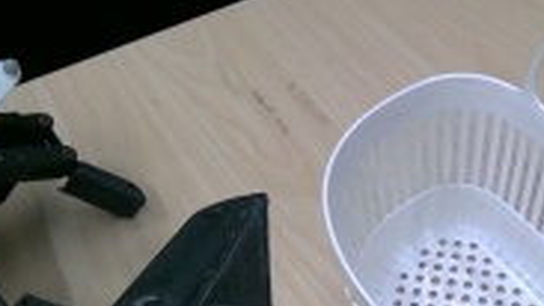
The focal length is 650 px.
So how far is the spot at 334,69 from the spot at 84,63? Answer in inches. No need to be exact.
7 inches
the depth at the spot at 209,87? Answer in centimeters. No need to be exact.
47 centimeters
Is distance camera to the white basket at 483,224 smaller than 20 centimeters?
No
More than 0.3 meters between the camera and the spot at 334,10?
Yes
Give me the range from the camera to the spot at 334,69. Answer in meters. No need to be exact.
0.46 meters
